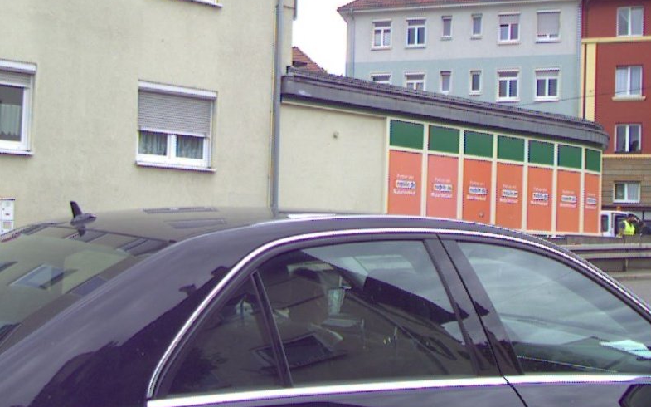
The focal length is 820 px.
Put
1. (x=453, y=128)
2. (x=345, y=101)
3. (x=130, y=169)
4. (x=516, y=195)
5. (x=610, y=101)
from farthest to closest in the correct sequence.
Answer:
(x=610, y=101) → (x=516, y=195) → (x=453, y=128) → (x=345, y=101) → (x=130, y=169)

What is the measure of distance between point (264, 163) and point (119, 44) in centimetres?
361

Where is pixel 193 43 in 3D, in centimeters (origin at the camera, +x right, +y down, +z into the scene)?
(-239, -277, 1454)

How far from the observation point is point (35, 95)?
494 inches

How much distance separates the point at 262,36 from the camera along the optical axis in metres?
15.6

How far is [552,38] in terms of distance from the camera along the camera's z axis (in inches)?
2024

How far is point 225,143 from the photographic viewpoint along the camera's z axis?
49.2 ft

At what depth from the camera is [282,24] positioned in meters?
15.9

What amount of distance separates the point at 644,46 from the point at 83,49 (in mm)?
43907

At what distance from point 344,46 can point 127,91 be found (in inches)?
1641

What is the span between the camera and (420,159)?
18428mm

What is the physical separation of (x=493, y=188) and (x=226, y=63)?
7987 mm

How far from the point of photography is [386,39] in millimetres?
53800

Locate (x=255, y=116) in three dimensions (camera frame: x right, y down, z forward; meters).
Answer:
(-1.36, -1.59, 15.48)

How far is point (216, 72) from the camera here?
1490cm

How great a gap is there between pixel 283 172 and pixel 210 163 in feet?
5.84

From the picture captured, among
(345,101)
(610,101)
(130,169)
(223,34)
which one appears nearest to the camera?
(130,169)

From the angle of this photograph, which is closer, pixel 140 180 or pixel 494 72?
pixel 140 180

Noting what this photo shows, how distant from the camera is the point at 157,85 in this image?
14.2 metres

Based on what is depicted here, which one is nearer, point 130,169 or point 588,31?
point 130,169

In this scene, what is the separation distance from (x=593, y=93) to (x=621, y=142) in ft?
10.3

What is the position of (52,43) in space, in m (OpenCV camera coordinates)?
(-4.40, -2.48, 12.74)

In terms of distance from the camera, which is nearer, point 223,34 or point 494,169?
point 223,34
